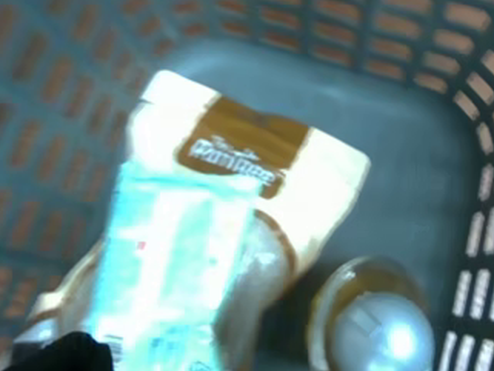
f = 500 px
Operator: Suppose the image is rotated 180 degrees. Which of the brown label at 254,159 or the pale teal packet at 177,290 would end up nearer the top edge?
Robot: The pale teal packet
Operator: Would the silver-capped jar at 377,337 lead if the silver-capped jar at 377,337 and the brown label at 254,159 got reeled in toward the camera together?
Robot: Yes
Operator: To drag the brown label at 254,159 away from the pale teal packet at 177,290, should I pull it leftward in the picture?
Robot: No
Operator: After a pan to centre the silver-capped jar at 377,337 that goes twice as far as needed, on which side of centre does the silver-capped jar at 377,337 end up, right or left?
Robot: Left
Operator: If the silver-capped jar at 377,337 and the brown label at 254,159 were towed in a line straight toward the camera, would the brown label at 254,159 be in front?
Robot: No
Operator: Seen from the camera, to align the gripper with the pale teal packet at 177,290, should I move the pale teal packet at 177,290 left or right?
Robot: Right
